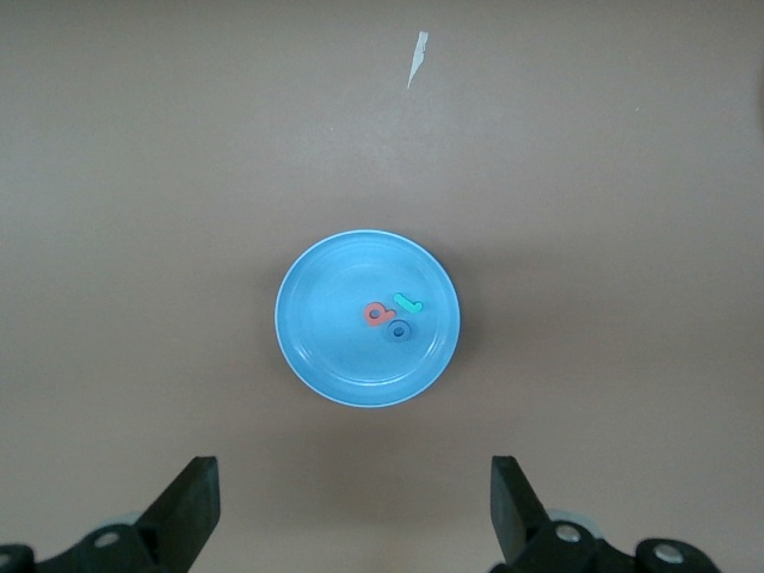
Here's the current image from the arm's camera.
To fit around the blue plate at <367, 305>, the fingers should spread 0.20 metres.
Measured from the camera, the blue plate at <367, 305> is 0.51 metres away.
